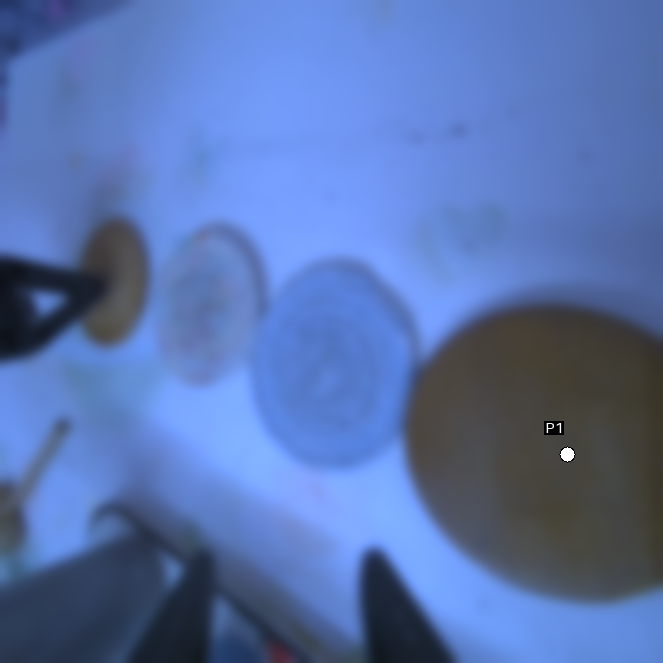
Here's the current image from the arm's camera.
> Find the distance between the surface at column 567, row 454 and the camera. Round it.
15 cm
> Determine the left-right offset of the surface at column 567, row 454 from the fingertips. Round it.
11 cm to the right
